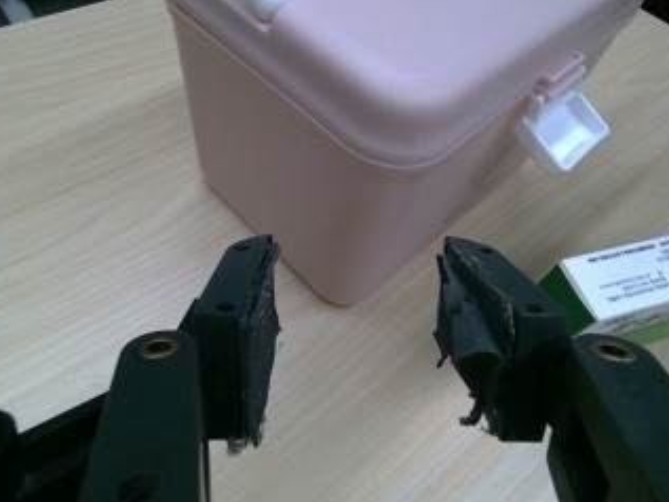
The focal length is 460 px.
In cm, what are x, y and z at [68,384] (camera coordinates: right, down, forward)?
(-13.5, 6.8, 22.7)

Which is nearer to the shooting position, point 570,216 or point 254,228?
point 254,228

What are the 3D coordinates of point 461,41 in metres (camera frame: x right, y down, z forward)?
(0.045, -0.075, 0.164)

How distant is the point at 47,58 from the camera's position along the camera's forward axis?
35.8 cm

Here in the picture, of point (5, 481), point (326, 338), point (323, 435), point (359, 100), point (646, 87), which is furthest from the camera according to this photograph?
point (646, 87)

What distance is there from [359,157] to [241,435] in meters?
0.11

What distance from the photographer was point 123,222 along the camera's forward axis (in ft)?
0.93

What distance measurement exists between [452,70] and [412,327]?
156 mm

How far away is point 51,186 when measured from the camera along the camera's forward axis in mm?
291

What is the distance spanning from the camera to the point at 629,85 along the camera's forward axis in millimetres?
435

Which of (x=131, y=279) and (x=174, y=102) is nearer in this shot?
(x=131, y=279)

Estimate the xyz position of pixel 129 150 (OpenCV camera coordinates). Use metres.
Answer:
(-0.143, -0.070, 0.315)

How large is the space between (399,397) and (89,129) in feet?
0.91

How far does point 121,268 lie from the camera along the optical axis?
0.871 ft

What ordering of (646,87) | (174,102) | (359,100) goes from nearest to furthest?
(359,100) → (174,102) → (646,87)

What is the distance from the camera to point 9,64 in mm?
349

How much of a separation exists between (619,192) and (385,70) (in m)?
0.29

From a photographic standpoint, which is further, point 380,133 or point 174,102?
point 174,102

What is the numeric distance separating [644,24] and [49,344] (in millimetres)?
625

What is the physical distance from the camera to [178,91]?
0.35 m

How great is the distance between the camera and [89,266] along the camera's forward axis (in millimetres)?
264

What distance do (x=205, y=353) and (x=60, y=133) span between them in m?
0.31

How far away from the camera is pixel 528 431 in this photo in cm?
8.1
